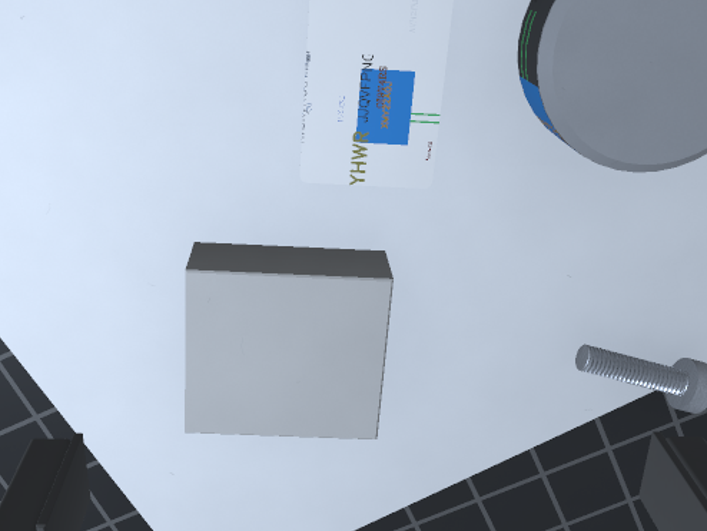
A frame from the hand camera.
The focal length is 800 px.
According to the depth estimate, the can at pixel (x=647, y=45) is 0.278 m from the camera.
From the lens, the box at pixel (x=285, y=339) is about 0.316 m away.
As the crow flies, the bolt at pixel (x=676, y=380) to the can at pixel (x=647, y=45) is 0.150 m.
